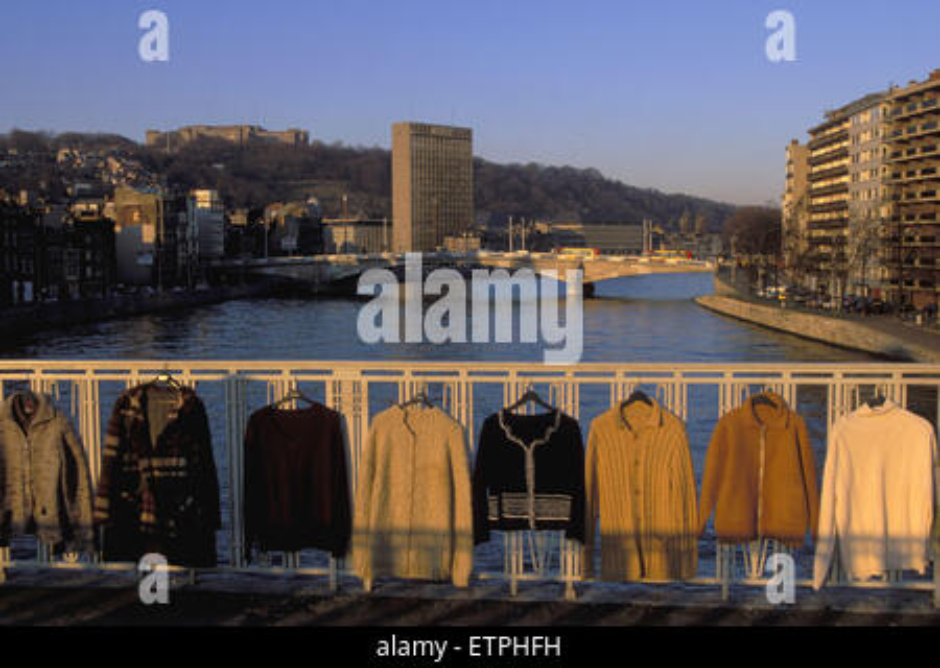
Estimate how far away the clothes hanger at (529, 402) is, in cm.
409.4
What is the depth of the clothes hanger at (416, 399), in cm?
409.8
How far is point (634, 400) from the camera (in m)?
4.05
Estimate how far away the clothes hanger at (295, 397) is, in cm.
424.8
